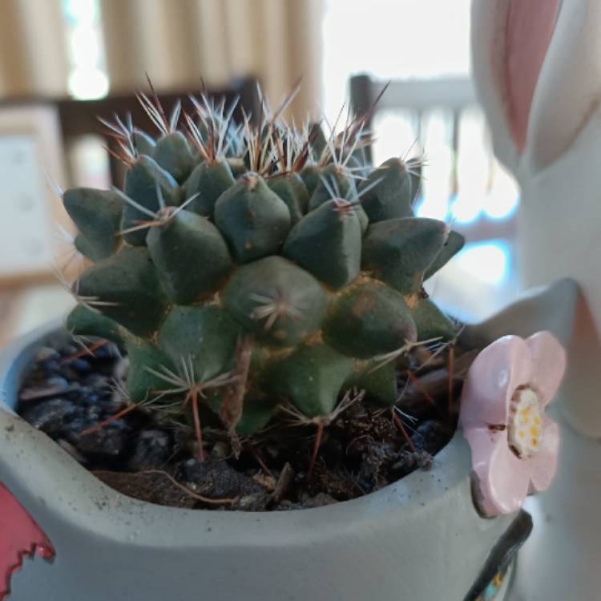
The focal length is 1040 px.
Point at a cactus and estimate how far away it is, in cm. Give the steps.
Pixel: (256, 268)
Edges: (79, 239), (445, 316)
Span in pixels = √((445 - 79)² + (316 - 239)²) = 374 px
Actual span ≈ 5.7 cm
Depth = focal length × actual span / span in pixels = 1040 × 5.7 / 374 = 15.9 cm
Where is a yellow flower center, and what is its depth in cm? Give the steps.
Pixel: (525, 423)
Edges: (525, 388), (525, 457)
Span in pixels = 457 - 388 = 69 px
Actual span ≈ 1.1 cm
Depth = focal length × actual span / span in pixels = 1040 × 1.1 / 69 = 16.6 cm
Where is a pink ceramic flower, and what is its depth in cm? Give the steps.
Pixel: (512, 418)
Edges: (502, 513), (520, 338)
Span in pixels = √((520 - 502)² + (513 - 338)²) = 176 px
Actual span ≈ 2.8 cm
Depth = focal length × actual span / span in pixels = 1040 × 2.8 / 176 = 16.5 cm
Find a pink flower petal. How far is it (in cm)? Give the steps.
Pixel: (494, 381)
Edges: (465, 426), (519, 337)
Span in pixels = √((519 - 465)² + (426 - 337)²) = 104 px
Actual span ≈ 1.6 cm
Depth = focal length × actual span / span in pixels = 1040 × 1.6 / 104 = 16.0 cm
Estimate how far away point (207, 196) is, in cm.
16.3
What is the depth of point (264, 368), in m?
0.156
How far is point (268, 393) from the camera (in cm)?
15.9
